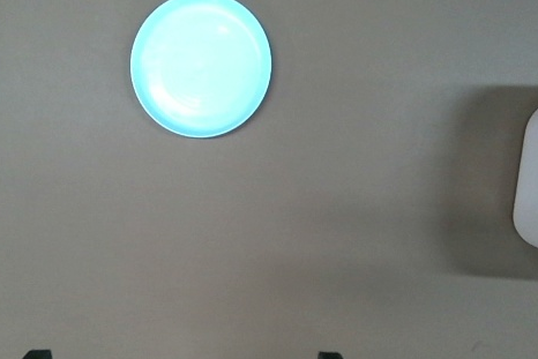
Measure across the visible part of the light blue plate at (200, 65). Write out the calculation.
Real size ≈ 18.3 cm
Edges: (131, 64), (270, 64)
Apparent size = 270 − 131 = 139 px
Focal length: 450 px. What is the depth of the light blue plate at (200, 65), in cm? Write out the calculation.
Distance = focal length × real size / apparent size = 450 × 18.3 / 139 = 59.2 cm
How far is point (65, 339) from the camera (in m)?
0.668
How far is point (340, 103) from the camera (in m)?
0.596
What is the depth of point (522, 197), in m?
0.570
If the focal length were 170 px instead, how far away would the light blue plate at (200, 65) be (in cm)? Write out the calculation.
Distance = focal length × real size / apparent size = 170 × 18.3 / 139 = 22.4 cm
